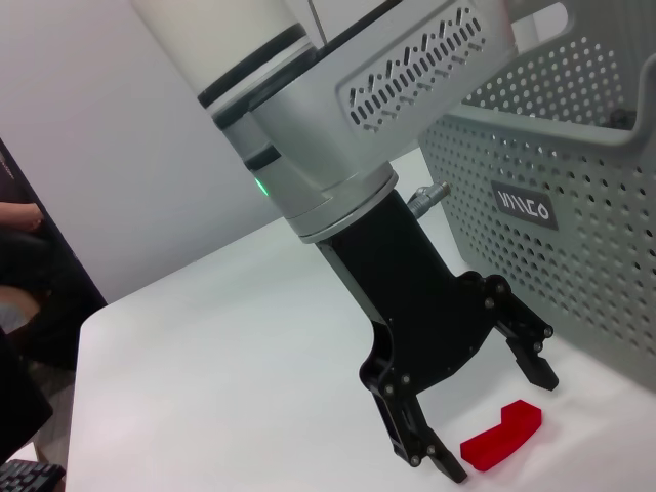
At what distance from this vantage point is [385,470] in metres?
0.357

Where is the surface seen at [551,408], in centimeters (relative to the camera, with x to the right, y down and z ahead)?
(12.2, 8.9, 35.0)

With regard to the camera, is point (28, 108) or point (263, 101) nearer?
point (263, 101)

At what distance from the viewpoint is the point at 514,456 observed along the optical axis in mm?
333

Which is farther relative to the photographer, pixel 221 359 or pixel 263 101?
pixel 221 359

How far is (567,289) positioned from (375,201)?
15.1 centimetres

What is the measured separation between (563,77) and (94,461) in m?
0.485

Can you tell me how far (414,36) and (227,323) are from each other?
0.401 meters

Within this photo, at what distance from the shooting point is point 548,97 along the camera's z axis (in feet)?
1.728

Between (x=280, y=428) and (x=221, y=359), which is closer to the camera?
(x=280, y=428)

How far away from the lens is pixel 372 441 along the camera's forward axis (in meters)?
0.381

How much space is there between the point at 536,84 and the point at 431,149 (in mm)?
141

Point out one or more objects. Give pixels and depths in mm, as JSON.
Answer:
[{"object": "flat red plastic block", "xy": [501, 436], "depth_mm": 339}]

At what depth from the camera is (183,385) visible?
521mm

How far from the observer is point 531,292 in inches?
15.56

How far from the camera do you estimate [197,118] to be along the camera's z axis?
759mm

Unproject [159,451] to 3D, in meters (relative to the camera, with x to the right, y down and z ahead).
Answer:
(-0.127, 0.147, 0.456)

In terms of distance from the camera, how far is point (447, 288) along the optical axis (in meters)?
0.286
